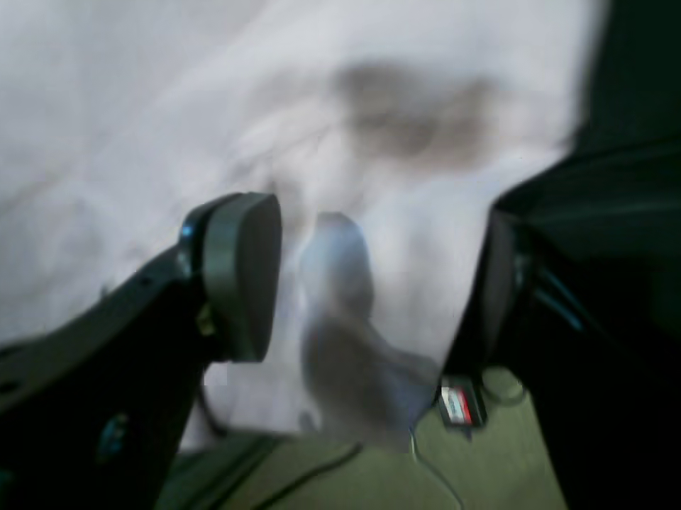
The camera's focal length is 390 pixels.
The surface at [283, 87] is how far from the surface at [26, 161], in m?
0.174
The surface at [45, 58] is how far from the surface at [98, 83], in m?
0.040
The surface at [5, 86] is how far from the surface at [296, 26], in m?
0.184
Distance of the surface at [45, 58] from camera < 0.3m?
yes
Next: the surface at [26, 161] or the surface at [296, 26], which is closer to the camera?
surface at [296, 26]
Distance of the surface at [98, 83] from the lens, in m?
0.173
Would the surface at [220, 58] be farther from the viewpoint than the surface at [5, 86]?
no
